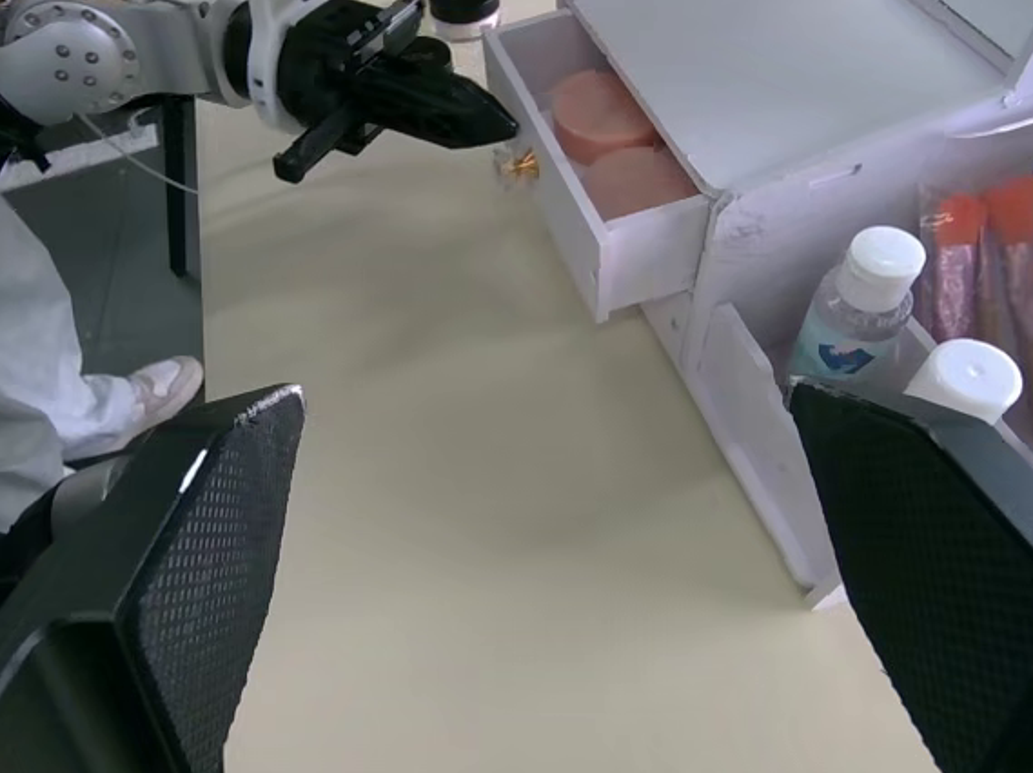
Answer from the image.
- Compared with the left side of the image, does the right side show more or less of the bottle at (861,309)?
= more
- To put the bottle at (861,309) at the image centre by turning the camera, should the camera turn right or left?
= right
